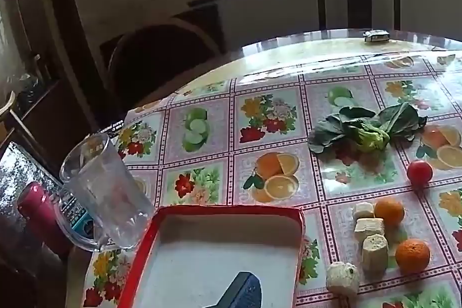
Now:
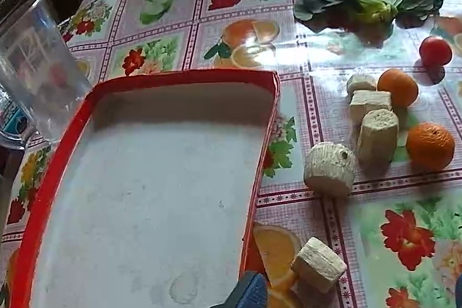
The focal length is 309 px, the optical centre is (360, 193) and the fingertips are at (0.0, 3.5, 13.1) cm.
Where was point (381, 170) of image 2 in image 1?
[379, 275]
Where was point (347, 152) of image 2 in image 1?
[353, 268]
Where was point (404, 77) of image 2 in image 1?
[393, 204]
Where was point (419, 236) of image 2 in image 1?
out of view
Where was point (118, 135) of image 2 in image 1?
[182, 250]
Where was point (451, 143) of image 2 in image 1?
[427, 253]
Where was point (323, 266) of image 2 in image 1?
out of view
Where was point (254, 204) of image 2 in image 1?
[294, 304]
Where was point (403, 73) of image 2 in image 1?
[393, 199]
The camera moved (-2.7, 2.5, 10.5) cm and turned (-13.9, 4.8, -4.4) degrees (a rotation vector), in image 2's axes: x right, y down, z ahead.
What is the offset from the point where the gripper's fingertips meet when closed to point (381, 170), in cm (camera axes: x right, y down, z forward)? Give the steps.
Same point in image 1: (379, 275)
Lens distortion: small
Corrected for the turn = (379, 275) rotated by (13.9, -4.8, 4.4) degrees = (349, 198)
Parallax in x = 349 - 381 = -32 px
Pixels from centre = 349 - 360 = -11 px
Depth = (focal length * move right - pixels from centre * move ahead) / parallax = (309 * (-2.7) - (-11) * 10.5) / (-32) = (-834.3 - (-115.5)) / (-32) = -718.8 / (-32) = 22.5 cm
Right of the camera = (x - centre x) * depth / focal length = (381 - 360) * 22.5 / 309 = 1.5 cm
Down from the camera = (y - centre y) * depth / focal length = (170 - 193) * 22.5 / 309 = -1.7 cm
Offset = (right, down, depth) - fingertips = (1.5, -1.7, 22.5) - (0.0, 3.5, 13.1) = (1.5, -5.2, 9.4) cm
Between the fingers? no
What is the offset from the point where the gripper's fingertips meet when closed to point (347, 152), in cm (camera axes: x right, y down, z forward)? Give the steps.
Same point in image 1: (353, 268)
Lens distortion: too large to triangulate
Depth by eye ~ 19.4 cm
Right of the camera = (x - centre x) * depth / focal length = (347 - 360) * 19.4 / 309 = -0.8 cm
Down from the camera = (y - centre y) * depth / focal length = (152 - 193) * 19.4 / 309 = -2.6 cm
Offset = (right, down, depth) - fingertips = (-0.8, -2.6, 19.4) - (0.0, 3.5, 13.1) = (-0.8, -6.1, 6.3) cm
Between the fingers? no
